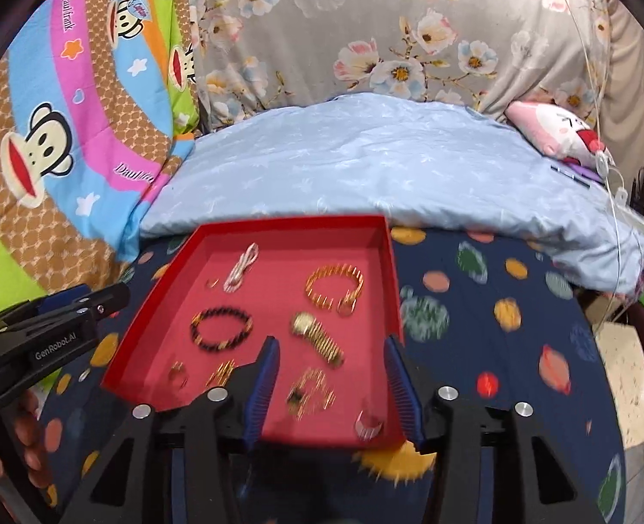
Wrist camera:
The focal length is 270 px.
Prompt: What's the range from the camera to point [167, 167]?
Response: 53.7 centimetres.

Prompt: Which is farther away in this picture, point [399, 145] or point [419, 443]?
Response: Point [399, 145].

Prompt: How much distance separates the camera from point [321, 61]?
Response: 81.7 centimetres.

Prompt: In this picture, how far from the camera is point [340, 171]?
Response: 44.1 centimetres.

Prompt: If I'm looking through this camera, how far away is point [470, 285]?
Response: 26.2 centimetres.

